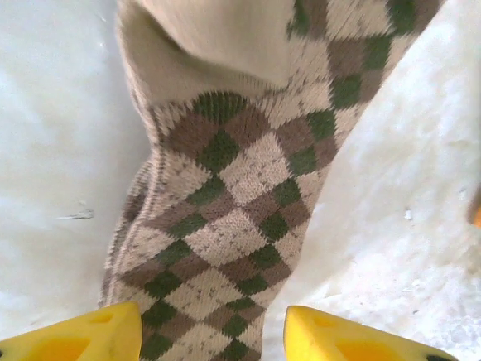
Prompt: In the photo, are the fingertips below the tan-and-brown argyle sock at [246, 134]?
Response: Yes.

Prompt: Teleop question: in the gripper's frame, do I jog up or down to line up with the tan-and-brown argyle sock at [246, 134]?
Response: Up.

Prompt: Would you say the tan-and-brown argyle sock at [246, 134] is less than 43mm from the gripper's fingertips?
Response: No.

